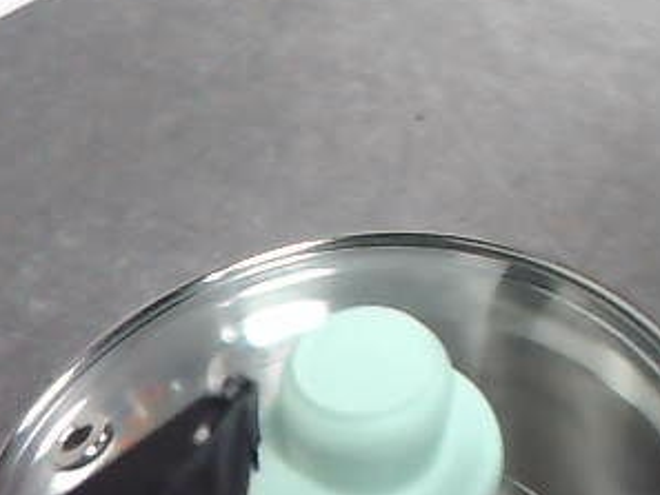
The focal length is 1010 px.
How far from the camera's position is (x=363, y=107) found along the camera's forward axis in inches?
22.43

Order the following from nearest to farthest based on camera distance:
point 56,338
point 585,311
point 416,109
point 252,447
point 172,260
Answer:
point 252,447
point 585,311
point 56,338
point 172,260
point 416,109

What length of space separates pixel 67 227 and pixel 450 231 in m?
0.183

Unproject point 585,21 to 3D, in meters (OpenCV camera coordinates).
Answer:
(0.162, -0.145, 0.622)

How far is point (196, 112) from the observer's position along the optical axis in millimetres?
578

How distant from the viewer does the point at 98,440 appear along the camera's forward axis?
23.4 cm

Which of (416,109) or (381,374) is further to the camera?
(416,109)

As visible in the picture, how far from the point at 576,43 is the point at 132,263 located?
0.972 ft

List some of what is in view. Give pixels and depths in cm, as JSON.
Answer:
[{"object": "lid knob", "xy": [374, 433], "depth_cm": 17.7}]

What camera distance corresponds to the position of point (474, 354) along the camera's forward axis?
0.890 ft

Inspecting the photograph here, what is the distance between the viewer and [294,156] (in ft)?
1.777

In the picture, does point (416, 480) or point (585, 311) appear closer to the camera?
point (416, 480)

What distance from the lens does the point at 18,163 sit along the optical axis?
55.4cm

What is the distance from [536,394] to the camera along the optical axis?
266mm

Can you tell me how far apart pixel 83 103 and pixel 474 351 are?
382 mm

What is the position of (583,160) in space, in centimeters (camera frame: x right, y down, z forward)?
(13.2, -4.5, 51.8)

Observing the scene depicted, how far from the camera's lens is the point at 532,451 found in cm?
26.6

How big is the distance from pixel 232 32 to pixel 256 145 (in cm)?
12.1
